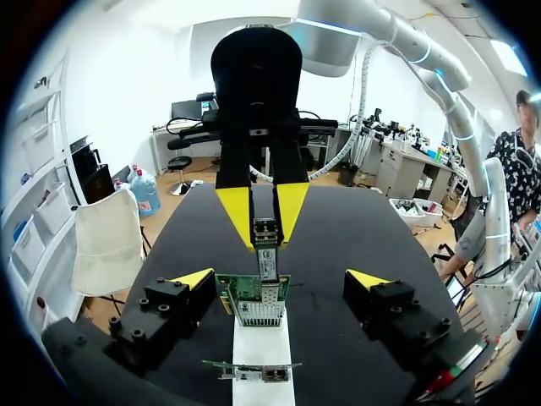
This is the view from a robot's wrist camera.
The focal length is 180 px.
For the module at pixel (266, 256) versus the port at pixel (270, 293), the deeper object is the port.
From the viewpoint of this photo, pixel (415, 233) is sixty-one inches away.
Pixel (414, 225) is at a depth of sixty-two inches.
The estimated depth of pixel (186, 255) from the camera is thirteen inches.
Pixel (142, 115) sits sixty-five inches from the camera.
